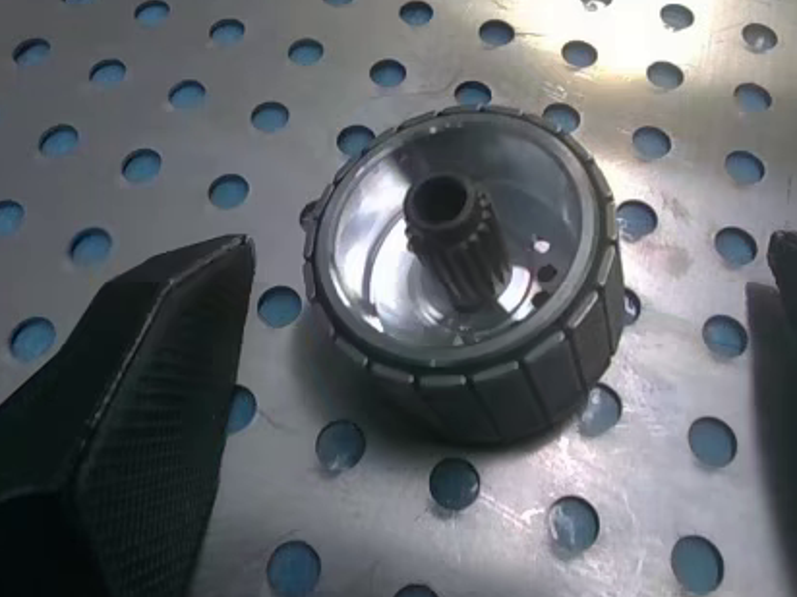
Question: Width across the metal roller at (465, 269), please.
A: 4 cm
B: 2 cm
Answer: A

Question: distance from camera to the metal roller at (465, 269)?
A: 8 cm
B: 14 cm
Answer: A

